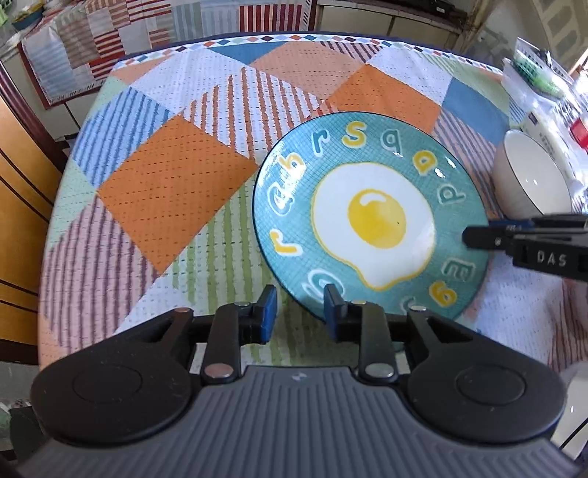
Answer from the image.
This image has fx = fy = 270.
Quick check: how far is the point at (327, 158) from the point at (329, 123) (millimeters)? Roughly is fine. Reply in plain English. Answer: Best guess: 32 mm.
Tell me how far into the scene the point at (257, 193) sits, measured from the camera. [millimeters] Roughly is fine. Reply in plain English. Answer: 190 mm from the camera.
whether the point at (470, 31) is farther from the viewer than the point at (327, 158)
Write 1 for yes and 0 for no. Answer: 1
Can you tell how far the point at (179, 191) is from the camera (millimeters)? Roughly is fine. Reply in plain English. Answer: Estimated at 224 mm.
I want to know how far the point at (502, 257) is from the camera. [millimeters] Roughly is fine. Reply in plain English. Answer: The camera is 218 mm from the point at (502, 257).
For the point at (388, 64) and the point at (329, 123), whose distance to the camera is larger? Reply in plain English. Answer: The point at (388, 64), I'd say.
